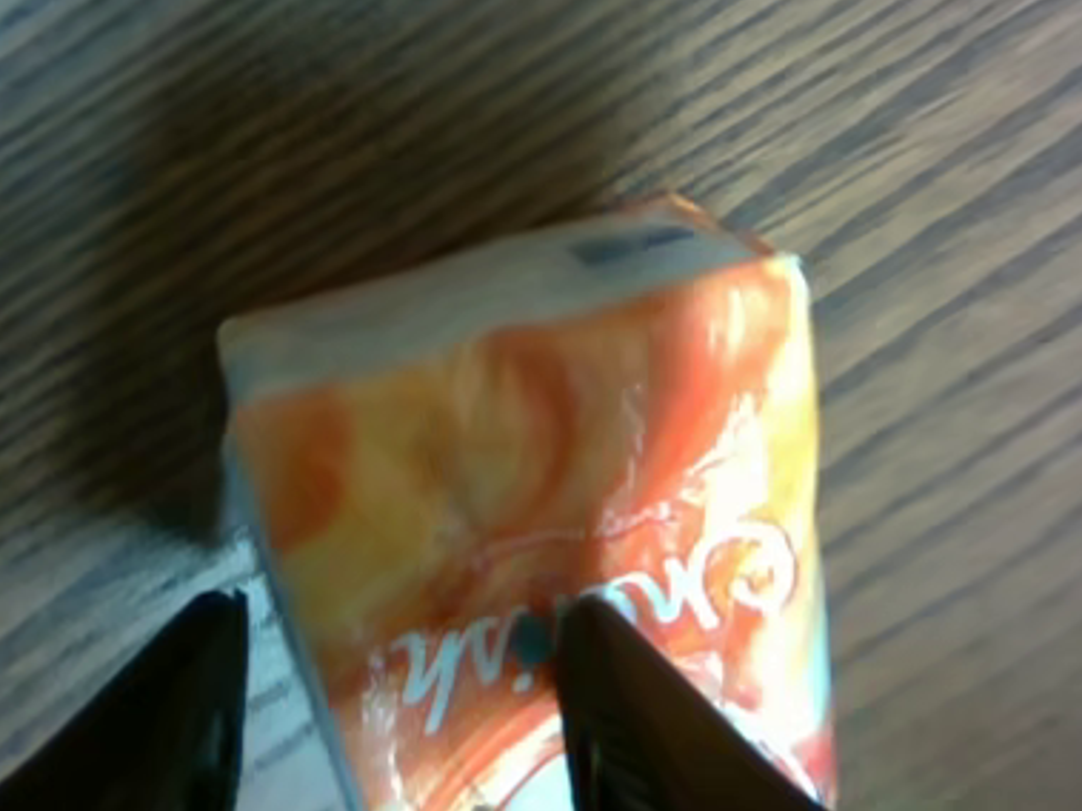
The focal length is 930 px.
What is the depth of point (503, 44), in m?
0.09
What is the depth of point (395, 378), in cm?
7.9
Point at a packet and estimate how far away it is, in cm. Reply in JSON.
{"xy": [523, 426], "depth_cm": 8.1}
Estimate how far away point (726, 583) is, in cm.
8.9
